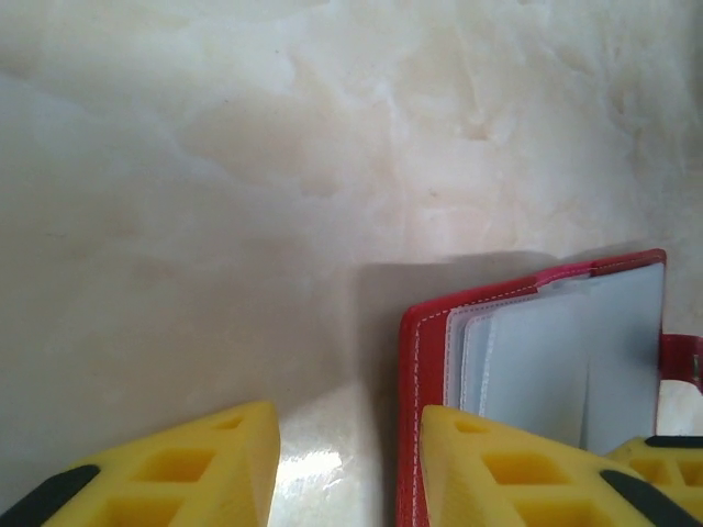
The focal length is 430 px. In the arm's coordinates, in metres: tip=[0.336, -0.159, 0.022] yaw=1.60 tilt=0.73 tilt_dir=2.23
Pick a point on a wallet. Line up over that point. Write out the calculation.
Wallet: at (557, 354)
Where the gripper would land: (323, 410)
Gap right in the picture ≈ 0.075 m
Gap up in the picture ≈ 0.007 m
Picture right, in the arm's axes = (cos(yaw), sin(yaw)) = (cos(1.60), sin(1.60)) = (-0.029, 1.000)
Picture up, in the arm's axes = (-sin(yaw), cos(yaw)) = (-1.000, -0.029)
Move = gap right * picture right + gap up * picture up = 0.075 * (-0.029, 1.000) + 0.007 * (-1.000, -0.029) = (-0.009, 0.075) m
Goal = tip + move = (0.336, -0.159) + (-0.009, 0.075) = (0.327, -0.084) m
Distance to move = sqrt((-0.009)^2 + 0.075^2) = 0.076 m
Lined up before the move (within 0.02 m)? 0.076 >= 0.02, so no
